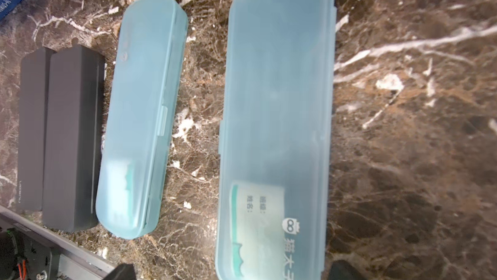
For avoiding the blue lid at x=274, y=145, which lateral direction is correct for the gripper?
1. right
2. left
2.
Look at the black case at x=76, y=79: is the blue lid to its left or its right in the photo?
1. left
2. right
2.
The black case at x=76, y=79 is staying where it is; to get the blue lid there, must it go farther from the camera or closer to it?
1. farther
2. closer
1.
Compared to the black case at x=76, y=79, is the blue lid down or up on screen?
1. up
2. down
2.
